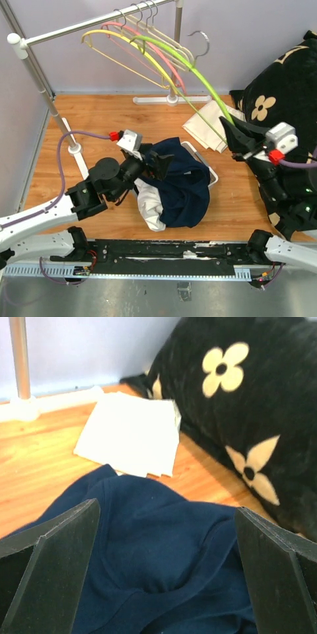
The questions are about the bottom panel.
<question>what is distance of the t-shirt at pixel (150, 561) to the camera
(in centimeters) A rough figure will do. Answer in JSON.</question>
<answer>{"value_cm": 22}</answer>
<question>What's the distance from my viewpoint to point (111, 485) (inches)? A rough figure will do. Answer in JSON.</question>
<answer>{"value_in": 10}</answer>
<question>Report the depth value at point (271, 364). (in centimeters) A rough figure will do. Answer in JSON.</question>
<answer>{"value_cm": 47}</answer>
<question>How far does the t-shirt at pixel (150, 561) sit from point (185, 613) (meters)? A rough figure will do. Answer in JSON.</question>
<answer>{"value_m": 0.05}</answer>
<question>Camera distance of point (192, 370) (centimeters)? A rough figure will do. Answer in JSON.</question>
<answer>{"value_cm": 57}</answer>
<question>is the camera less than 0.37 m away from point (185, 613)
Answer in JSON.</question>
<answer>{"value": true}</answer>
